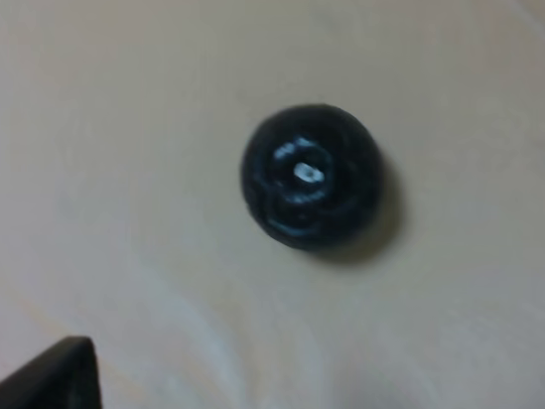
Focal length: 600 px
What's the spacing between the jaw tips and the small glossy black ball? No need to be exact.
Roughly 5 in.
